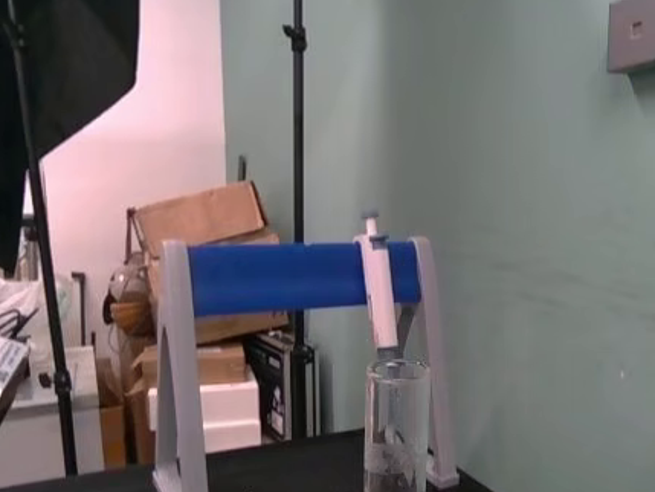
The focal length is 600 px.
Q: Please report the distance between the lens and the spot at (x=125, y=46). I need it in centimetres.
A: 119
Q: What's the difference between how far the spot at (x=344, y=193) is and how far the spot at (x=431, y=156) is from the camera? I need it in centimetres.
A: 37
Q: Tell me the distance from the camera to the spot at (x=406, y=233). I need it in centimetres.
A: 132
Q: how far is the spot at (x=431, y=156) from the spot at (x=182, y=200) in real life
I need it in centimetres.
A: 85
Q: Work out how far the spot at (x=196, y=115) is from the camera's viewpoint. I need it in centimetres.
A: 261
